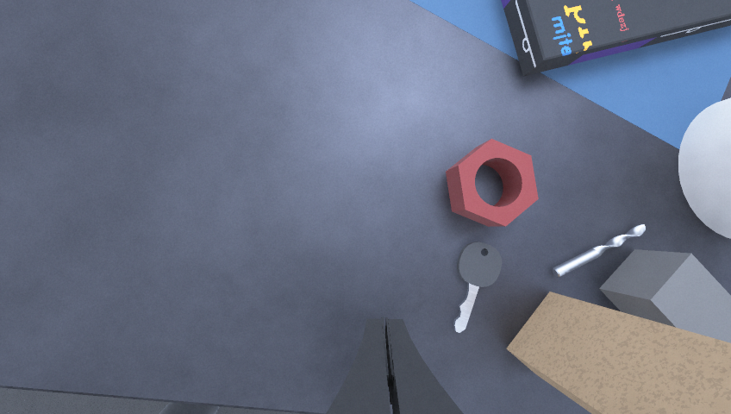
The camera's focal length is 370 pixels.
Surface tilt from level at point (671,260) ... 90 degrees
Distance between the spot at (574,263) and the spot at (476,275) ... 5.5 centimeters
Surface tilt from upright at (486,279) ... 90 degrees
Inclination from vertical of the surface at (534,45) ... 2 degrees
